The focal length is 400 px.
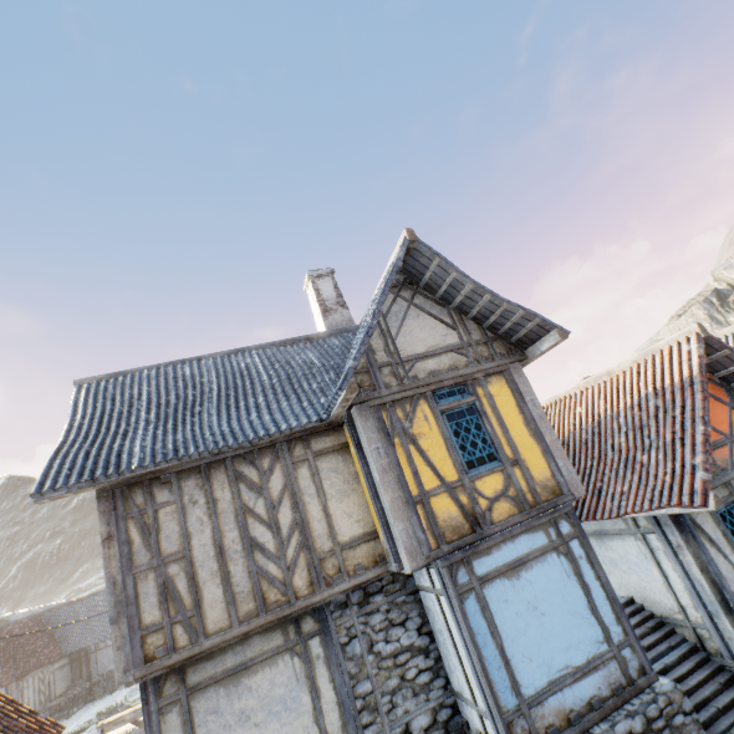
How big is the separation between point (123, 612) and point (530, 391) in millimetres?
8573

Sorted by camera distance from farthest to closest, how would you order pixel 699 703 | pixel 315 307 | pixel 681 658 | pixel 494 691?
pixel 315 307, pixel 681 658, pixel 699 703, pixel 494 691

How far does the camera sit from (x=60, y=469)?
21.7 ft

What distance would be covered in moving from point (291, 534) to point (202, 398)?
3618 millimetres

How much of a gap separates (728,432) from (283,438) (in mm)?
9405

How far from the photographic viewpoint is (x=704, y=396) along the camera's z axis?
7.97m

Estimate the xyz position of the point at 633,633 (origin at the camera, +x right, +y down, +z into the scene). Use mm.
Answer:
(4658, 4674, 7144)

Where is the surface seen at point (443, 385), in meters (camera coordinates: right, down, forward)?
(1.57, 0.38, 8.28)

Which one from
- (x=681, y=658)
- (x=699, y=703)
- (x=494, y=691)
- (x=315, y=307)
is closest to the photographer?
(x=494, y=691)

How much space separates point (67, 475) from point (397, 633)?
6.50 meters

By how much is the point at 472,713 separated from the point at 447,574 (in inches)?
99.0

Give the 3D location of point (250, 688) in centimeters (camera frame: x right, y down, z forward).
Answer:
(-197, 543, 673)

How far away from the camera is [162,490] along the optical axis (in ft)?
23.1

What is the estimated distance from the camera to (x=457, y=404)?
819 centimetres

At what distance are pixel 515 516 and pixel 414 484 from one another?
6.57ft

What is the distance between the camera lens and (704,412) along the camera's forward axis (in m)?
7.83

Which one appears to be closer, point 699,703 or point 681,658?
point 699,703

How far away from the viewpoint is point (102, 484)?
21.5ft

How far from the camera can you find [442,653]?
7599 millimetres

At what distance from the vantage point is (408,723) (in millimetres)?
7106

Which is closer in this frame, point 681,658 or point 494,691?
point 494,691

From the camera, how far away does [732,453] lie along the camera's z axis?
846 centimetres

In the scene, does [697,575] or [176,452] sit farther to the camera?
[697,575]
